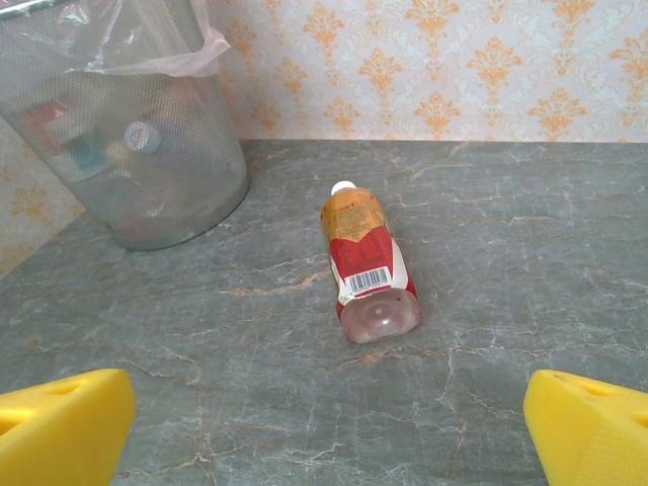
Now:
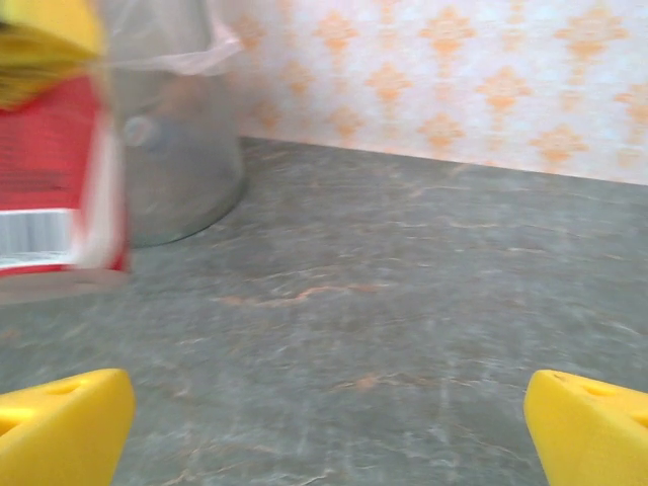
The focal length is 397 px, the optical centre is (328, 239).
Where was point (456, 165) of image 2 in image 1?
[456, 144]
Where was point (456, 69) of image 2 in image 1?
[445, 47]
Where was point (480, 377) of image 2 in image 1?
[487, 344]
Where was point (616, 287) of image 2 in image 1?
[625, 245]
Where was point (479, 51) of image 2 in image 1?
[466, 25]
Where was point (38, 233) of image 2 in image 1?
moved
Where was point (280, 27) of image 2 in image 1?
[271, 27]
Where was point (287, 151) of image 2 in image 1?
[288, 148]
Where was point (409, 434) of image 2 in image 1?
[416, 404]
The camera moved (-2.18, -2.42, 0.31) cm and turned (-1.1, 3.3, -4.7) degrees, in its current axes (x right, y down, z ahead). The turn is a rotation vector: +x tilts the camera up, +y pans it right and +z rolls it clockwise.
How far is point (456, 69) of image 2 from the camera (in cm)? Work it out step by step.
Same point in image 1: (445, 47)
Lens distortion: small
With the camera's turn undone = (445, 47) rotated by (1.1, -3.3, 4.7) degrees = (437, 50)
Disparity in x = 437 - 456 = -19 px
Pixels from centre = 437 - 328 = 109 px
Depth = (focal length * move right - pixels from centre * move ahead) / disparity = (397 * (-2.18) - 109 * 0.31) / (-19) = (-865.46 - 33.79) / (-19) = -899.25 / (-19) = 47.3 cm
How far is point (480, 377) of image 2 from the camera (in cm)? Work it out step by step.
Same point in image 1: (487, 344)
Lens distortion: small
With the camera's turn undone = (487, 344) rotated by (1.1, -3.3, 4.7) degrees = (452, 345)
Disparity in y = 345 - 377 = -32 px
Pixels from centre = 345 - 239 = 106 px
Depth = (focal length * move down - pixels from centre * move ahead) / disparity = (397 * (-2.42) - 106 * 0.31) / (-32) = (-960.74 - 32.86) / (-32) = -993.6 / (-32) = 31.1 cm
